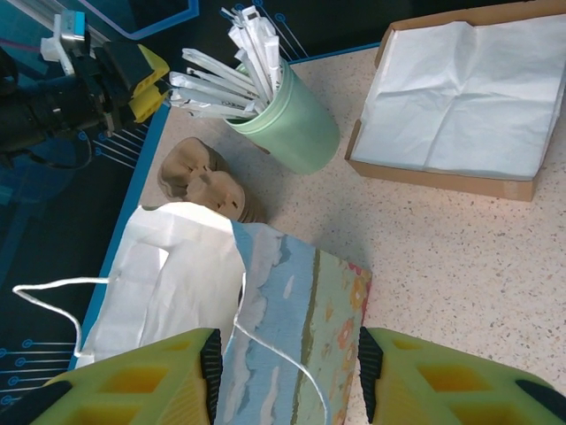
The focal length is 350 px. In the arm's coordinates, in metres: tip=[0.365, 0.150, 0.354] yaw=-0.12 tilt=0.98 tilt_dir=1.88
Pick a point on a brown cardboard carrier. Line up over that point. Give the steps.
Brown cardboard carrier: at (511, 189)
Going straight down, the gripper lands at: (462, 354)
Offset right in the image ~ 0.080 m
Offset up in the image ~ 0.157 m
Image right, in the arm's axes = (cos(yaw), sin(yaw)) = (cos(-0.12), sin(-0.12)) = (0.993, -0.120)
Image up, in the arm's axes = (-sin(yaw), cos(yaw)) = (0.120, 0.993)
Move = offset right * image right + offset up * image up = 0.080 * (0.993, -0.120) + 0.157 * (0.120, 0.993) = (0.098, 0.146) m
Goal = tip + move = (0.365, 0.150) + (0.098, 0.146) = (0.463, 0.296) m
Distance to move = sqrt(0.098**2 + 0.146**2) = 0.176 m
Already lined up (within 0.02 m)? 0.176 >= 0.02, so no
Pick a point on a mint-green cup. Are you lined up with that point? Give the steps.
Mint-green cup: at (295, 127)
Going straight down, the gripper lands at: (462, 354)
Offset right in the image ~ -0.135 m
Offset up in the image ~ 0.276 m
Image right, in the arm's axes = (cos(yaw), sin(yaw)) = (cos(-0.12), sin(-0.12)) = (0.993, -0.120)
Image up, in the arm's axes = (-sin(yaw), cos(yaw)) = (0.120, 0.993)
Move = offset right * image right + offset up * image up = -0.135 * (0.993, -0.120) + 0.276 * (0.120, 0.993) = (-0.101, 0.290) m
Goal = tip + move = (0.365, 0.150) + (-0.101, 0.290) = (0.264, 0.440) m
Distance to move = sqrt((-0.101)**2 + 0.290**2) = 0.307 m
Lined up (within 0.02 m)? 0.307 >= 0.02, so no
